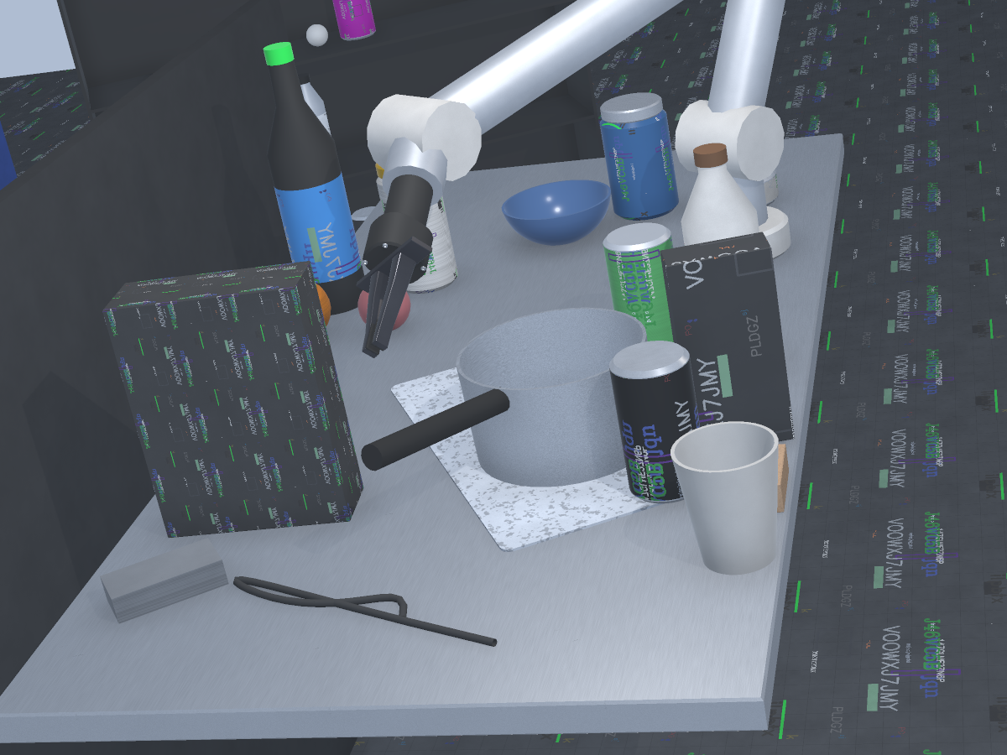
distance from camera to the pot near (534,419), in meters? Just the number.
1.53

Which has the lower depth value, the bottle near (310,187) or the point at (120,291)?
point at (120,291)

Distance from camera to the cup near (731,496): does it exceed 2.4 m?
no

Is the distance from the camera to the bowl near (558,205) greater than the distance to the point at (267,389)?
yes

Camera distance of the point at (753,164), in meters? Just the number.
1.90

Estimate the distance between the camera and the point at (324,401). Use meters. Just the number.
1.53

